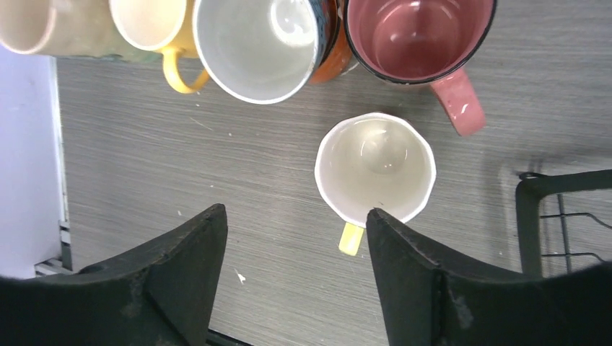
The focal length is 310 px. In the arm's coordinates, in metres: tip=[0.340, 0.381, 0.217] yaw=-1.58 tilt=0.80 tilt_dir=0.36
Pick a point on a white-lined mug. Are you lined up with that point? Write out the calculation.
White-lined mug: pixel (374, 166)
Spot straight below the gripper: (338, 185)
Gap right in the image: about 0.014 m
Gap up in the image: about 0.004 m
Image right, in the arm's axes = (cos(yaw), sin(yaw)) = (cos(-1.58), sin(-1.58)) = (-0.009, -1.000)
Image up, in the arm's axes = (-sin(yaw), cos(yaw)) = (1.000, -0.009)
Move = gap right * image right + gap up * image up = 0.014 * (-0.009, -1.000) + 0.004 * (1.000, -0.009) = (0.004, -0.014) m
New position = tip + move = (0.340, 0.381) + (0.004, -0.014) = (0.344, 0.367) m
Length of the move = sqrt(0.004^2 + (-0.014)^2) = 0.015 m
Lined up (within 0.02 m)? 0.015 < 0.02, so yes
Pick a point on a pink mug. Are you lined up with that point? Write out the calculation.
Pink mug: pixel (415, 37)
Spot straight below the gripper: (338, 185)
Gap right in the image: about 0.048 m
Gap up in the image: about 0.125 m
Image right, in the arm's axes = (cos(yaw), sin(yaw)) = (cos(-1.58), sin(-1.58)) = (-0.009, -1.000)
Image up, in the arm's axes = (-sin(yaw), cos(yaw)) = (1.000, -0.009)
Move = gap right * image right + gap up * image up = 0.048 * (-0.009, -1.000) + 0.125 * (1.000, -0.009) = (0.125, -0.049) m
New position = tip + move = (0.340, 0.381) + (0.125, -0.049) = (0.465, 0.332) m
Length of the move = sqrt(0.125^2 + (-0.049)^2) = 0.134 m
Lined up (within 0.02 m)? 0.134 >= 0.02, so no
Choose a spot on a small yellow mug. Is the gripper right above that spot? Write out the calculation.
Small yellow mug: pixel (151, 21)
Spot straight below the gripper: (338, 185)
Gap right in the image: about -0.166 m
Gap up in the image: about 0.133 m
Image right, in the arm's axes = (cos(yaw), sin(yaw)) = (cos(-1.58), sin(-1.58)) = (-0.009, -1.000)
Image up, in the arm's axes = (-sin(yaw), cos(yaw)) = (1.000, -0.009)
Move = gap right * image right + gap up * image up = -0.166 * (-0.009, -1.000) + 0.133 * (1.000, -0.009) = (0.134, 0.165) m
New position = tip + move = (0.340, 0.381) + (0.134, 0.165) = (0.474, 0.546) m
Length of the move = sqrt(0.134^2 + 0.165^2) = 0.213 m
Lined up (within 0.02 m)? 0.213 >= 0.02, so no
